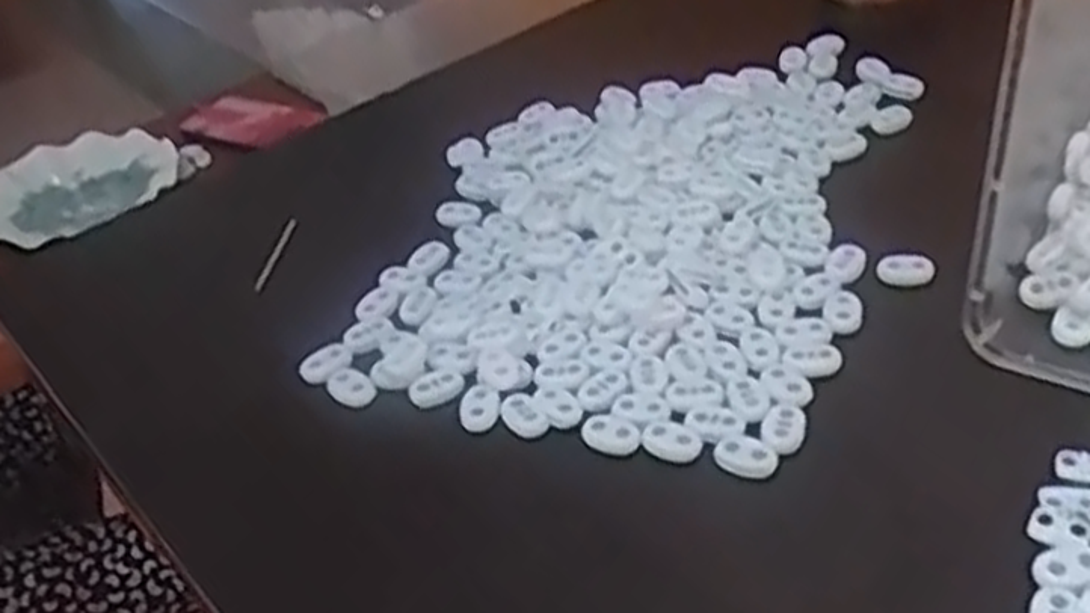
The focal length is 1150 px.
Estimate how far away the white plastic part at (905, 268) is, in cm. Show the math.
Edges: (875, 270), (936, 270)
True size ≈ 2.5 cm
Size in pixels = 936 − 875 = 61 px
Distance from the camera = focal length × true size ÷ size in pixels = 1150 × 2.5 ÷ 61 = 47.1 cm
